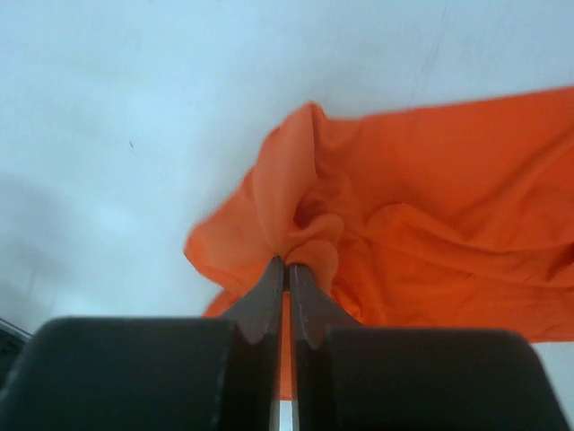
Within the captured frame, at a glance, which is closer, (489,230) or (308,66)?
(489,230)

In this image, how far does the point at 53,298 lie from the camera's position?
439 millimetres

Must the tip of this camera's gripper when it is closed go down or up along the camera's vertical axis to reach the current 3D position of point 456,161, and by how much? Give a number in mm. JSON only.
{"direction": "up", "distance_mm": 73}

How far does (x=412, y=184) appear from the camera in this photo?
331mm

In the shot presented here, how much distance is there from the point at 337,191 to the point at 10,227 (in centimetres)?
43.6

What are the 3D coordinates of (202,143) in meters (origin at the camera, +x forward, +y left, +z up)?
(0.394, 0.097, 0.087)

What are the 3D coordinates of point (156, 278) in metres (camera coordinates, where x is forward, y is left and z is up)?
(0.402, 0.152, -0.067)

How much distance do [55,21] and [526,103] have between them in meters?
0.560

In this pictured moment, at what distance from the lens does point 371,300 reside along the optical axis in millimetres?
330

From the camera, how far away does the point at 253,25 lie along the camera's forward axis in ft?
1.260

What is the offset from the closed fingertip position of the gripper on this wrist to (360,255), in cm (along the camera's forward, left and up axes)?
(18.4, -7.1, -1.6)

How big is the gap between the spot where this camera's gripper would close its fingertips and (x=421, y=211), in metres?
0.215

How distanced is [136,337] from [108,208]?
439mm

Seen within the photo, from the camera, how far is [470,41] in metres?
0.331

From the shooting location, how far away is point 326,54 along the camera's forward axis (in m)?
0.364

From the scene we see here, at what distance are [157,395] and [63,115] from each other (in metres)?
0.520

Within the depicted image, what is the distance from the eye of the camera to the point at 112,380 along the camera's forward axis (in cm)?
3.1

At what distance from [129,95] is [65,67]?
108 millimetres

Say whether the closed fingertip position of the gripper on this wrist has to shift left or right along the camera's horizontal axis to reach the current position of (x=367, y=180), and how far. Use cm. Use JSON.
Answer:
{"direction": "right", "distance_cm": 7.8}

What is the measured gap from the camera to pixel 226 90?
389 millimetres

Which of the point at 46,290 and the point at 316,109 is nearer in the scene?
the point at 316,109

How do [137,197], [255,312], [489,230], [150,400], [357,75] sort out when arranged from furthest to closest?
[137,197] > [357,75] > [489,230] > [255,312] > [150,400]

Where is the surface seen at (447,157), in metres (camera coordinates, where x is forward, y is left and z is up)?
(0.326, -0.150, 0.059)

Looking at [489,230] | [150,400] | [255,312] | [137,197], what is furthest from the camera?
[137,197]

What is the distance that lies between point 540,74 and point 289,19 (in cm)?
25.1

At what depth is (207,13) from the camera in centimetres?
39.8
